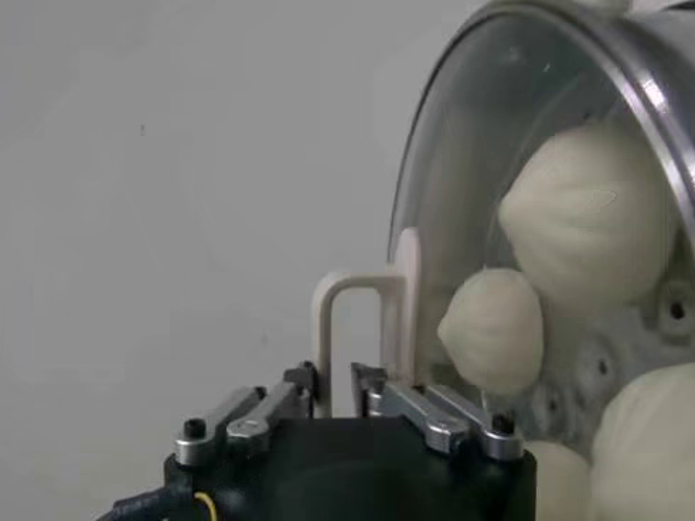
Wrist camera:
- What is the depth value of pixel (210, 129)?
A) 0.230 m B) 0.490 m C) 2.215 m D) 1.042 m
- B
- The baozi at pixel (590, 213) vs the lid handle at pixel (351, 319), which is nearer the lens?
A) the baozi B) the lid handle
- A
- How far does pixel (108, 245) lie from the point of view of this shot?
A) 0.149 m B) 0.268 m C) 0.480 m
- C
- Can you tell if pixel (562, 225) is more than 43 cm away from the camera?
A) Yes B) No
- B
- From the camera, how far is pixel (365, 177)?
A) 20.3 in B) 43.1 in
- A
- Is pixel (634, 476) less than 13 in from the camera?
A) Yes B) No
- A
